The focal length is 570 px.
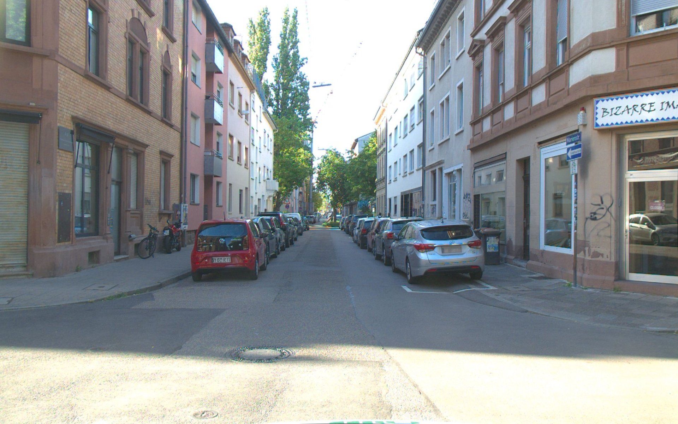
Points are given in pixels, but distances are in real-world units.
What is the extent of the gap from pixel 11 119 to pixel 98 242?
13.8 feet

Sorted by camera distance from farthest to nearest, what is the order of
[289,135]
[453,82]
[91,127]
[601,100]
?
[289,135]
[453,82]
[91,127]
[601,100]

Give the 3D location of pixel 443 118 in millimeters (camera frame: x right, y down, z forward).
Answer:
(5002, -4339, 28820)

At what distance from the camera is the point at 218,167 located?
29907 millimetres

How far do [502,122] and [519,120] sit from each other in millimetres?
1868

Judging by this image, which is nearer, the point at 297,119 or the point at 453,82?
the point at 453,82

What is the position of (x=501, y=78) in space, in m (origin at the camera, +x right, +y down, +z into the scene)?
(5.38, -4.26, 19.56)

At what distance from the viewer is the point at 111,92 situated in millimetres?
16226

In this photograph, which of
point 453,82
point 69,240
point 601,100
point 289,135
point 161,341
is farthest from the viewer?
point 289,135

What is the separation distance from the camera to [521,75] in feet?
56.3

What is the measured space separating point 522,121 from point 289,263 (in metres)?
8.56

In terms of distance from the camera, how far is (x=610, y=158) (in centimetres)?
1200

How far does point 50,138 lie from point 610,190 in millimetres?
12266

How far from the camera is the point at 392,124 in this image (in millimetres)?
49454

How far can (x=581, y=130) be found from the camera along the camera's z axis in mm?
12865

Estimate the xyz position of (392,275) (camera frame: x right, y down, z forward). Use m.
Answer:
(1.32, 1.74, 15.51)

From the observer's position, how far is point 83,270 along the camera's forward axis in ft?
46.2

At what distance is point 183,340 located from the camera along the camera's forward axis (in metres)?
6.98

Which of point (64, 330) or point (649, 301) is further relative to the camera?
point (649, 301)

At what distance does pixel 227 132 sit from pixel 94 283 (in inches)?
970

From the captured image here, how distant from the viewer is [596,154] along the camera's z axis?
12171 millimetres

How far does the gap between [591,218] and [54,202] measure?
11925 millimetres
